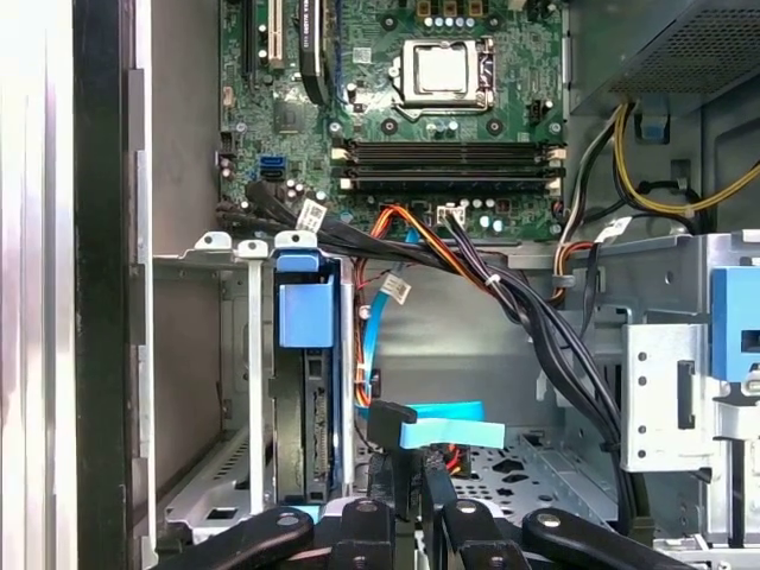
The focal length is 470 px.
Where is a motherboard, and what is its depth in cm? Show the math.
Location: (362, 106)
Edges: (221, 121), (563, 121)
Apparent size = 563 - 221 = 342 px
Physical size ~ 24.4 cm
Distance from the camera = focal length * physical size / apparent size = 470 * 24.4 / 342 = 33.5 cm
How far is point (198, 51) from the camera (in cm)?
29.5
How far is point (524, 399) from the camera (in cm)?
35.3
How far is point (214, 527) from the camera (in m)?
0.193
